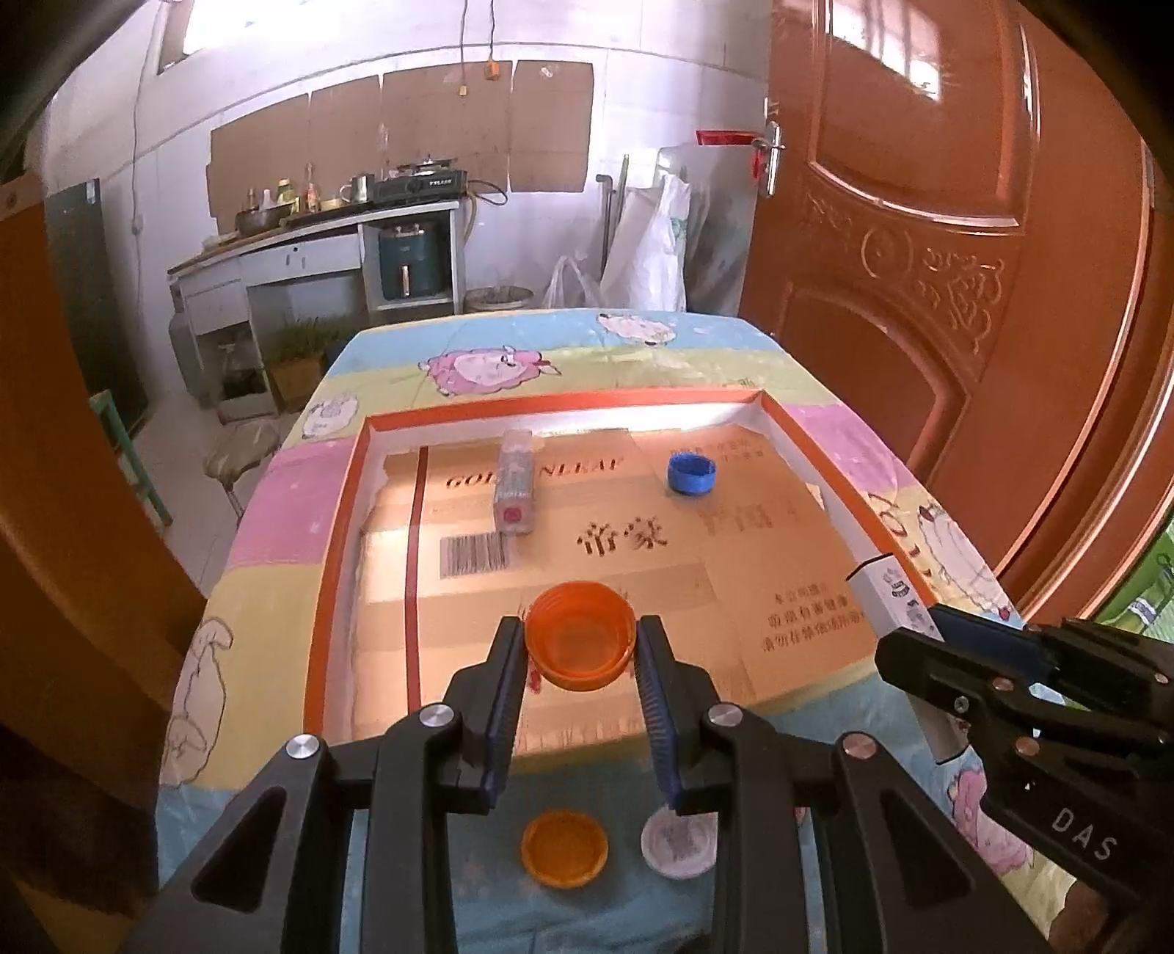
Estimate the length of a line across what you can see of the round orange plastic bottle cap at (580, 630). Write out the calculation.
Real size ≈ 3.1 cm
Edge pixels: (580, 581), (580, 692)
Size in pixels = 692 − 581 = 111 px
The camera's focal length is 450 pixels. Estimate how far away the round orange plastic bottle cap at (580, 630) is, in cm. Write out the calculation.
Depth = focal length × real size / size in pixels = 450 × 3.1 / 111 = 12.6 cm
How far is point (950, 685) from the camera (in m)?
0.085
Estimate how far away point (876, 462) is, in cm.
33.2
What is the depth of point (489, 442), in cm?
30.7
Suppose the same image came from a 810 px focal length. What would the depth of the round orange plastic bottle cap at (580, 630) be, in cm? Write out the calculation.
Depth = focal length × real size / size in pixels = 810 × 3.1 / 111 = 22.6 cm
